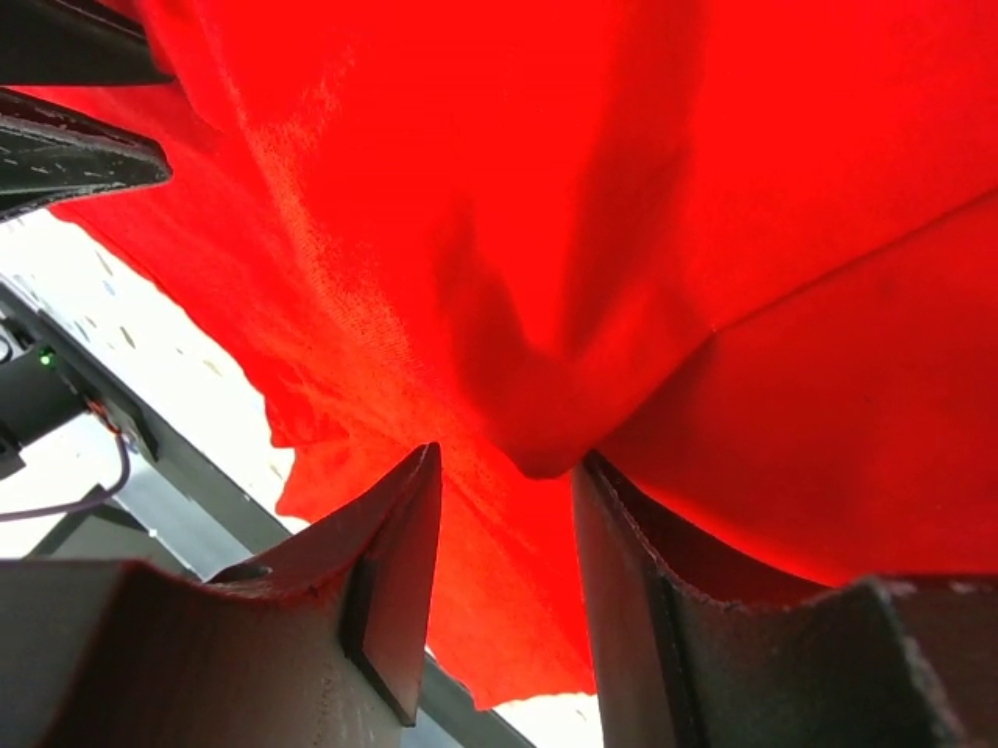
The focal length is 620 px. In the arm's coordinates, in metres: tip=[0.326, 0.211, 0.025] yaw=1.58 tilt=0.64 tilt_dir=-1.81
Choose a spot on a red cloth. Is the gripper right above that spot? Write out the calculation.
Red cloth: at (680, 237)
Where the gripper would land: (539, 423)
Offset right in the picture: about 0.029 m
Offset up in the picture: about 0.064 m
Picture right, in the arm's axes = (cos(yaw), sin(yaw)) = (cos(1.58), sin(1.58)) = (-0.009, 1.000)
Picture up, in the arm's axes = (-sin(yaw), cos(yaw)) = (-1.000, -0.009)
Move = offset right * picture right + offset up * picture up = 0.029 * (-0.009, 1.000) + 0.064 * (-1.000, -0.009) = (-0.064, 0.028) m
New position = tip + move = (0.326, 0.211) + (-0.064, 0.028) = (0.262, 0.239) m
Distance to move = sqrt((-0.064)^2 + 0.028^2) = 0.070 m
Lined up (within 0.02 m)? 0.070 >= 0.02, so no
